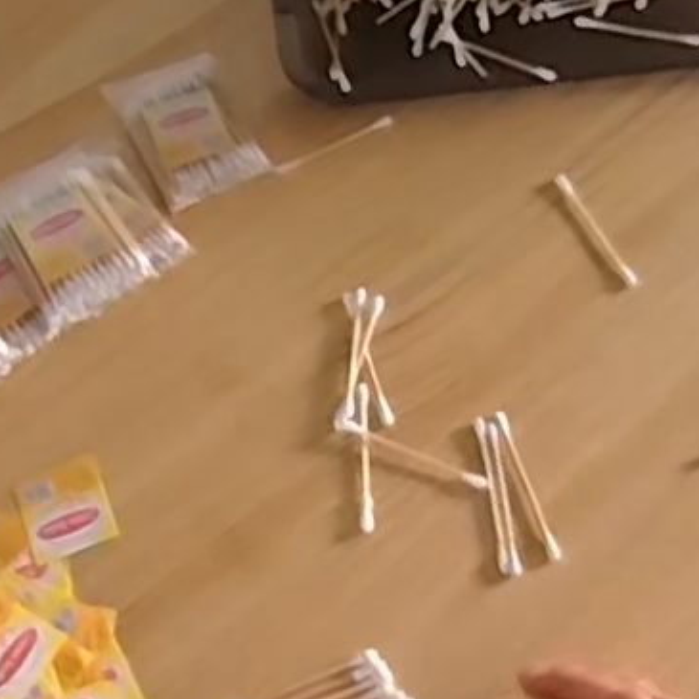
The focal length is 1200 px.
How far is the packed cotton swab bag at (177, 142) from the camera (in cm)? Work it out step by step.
Edge pixels: (152, 69), (221, 192)
Real size ≈ 7.7 cm
Size in pixels = sqrt((221 - 152)^2 + (192 - 69)^2) = 141 px
Distance from the camera = focal length * real size / size in pixels = 1200 * 7.7 / 141 = 65.5 cm
